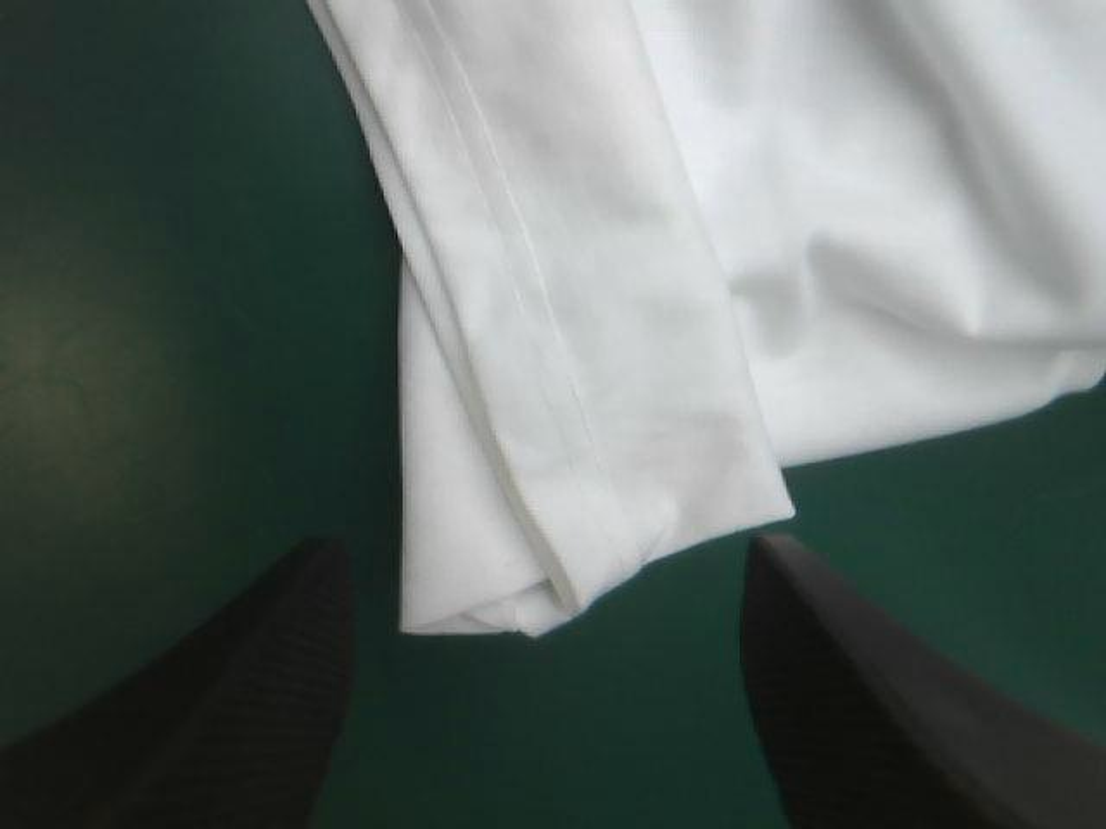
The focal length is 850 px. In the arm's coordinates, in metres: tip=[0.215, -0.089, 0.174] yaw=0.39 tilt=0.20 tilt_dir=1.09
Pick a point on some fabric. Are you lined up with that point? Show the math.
Fabric: pixel (723, 240)
Spot straight below the gripper: (497, 431)
Gap right in the picture ≈ 0.058 m
Gap up in the picture ≈ 0.040 m
Picture right, in the arm's axes = (cos(yaw), sin(yaw)) = (cos(0.39), sin(0.39)) = (0.925, 0.380)
Picture up, in the arm's axes = (-sin(yaw), cos(yaw)) = (-0.380, 0.925)
Move = gap right × picture right + gap up × picture up = 0.058 × (0.925, 0.380) + 0.040 × (-0.380, 0.925) = (0.038, 0.059) m
Target = tip + move = (0.215, -0.089) + (0.038, 0.059) = (0.253, -0.030) m
Distance to move = √(0.038² + 0.059²) = 0.070 m
Lined up (within 0.02 m)? 0.070 ≥ 0.02, so no
